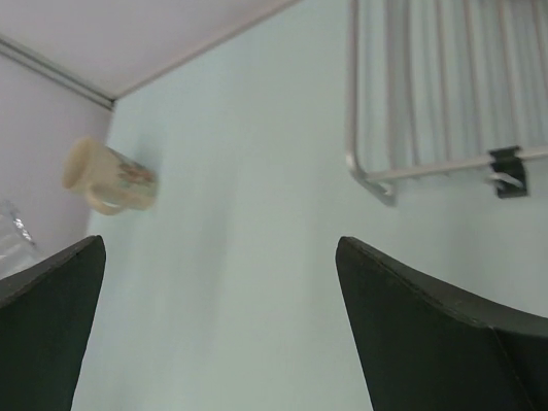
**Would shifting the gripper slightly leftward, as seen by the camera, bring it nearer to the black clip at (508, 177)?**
no

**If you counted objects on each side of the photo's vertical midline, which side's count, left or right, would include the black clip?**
right

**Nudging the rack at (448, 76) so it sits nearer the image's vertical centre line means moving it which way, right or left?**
left

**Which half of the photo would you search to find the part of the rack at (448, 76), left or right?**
right

